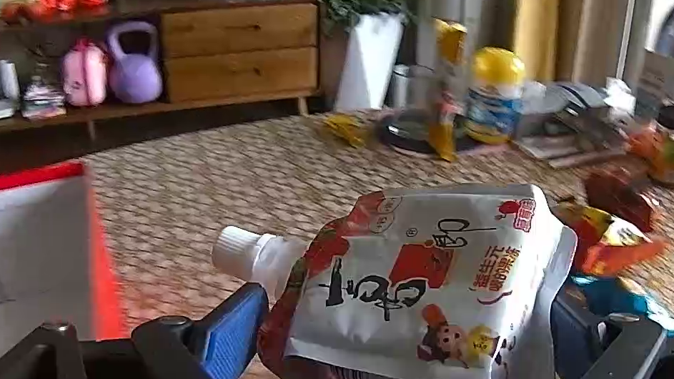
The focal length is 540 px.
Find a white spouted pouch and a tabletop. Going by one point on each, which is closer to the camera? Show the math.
White spouted pouch: at (419, 292), depth ≈ 12.2 cm
Tabletop: at (233, 186), depth ≈ 51.9 cm
Depths: 12.2 < 51.9
Answer: white spouted pouch
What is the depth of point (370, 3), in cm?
168.8
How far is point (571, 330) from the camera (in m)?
0.111
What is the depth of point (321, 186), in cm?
52.9
